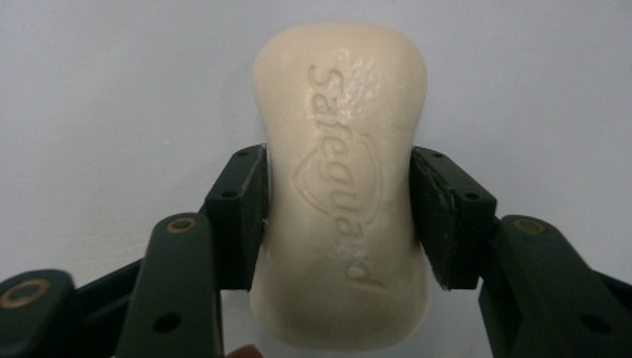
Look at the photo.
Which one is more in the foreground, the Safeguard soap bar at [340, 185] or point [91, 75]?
the Safeguard soap bar at [340, 185]
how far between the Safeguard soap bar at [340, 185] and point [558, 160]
9.2 cm
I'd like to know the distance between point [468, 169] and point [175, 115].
10.6 cm
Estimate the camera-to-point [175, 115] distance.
11.5 cm
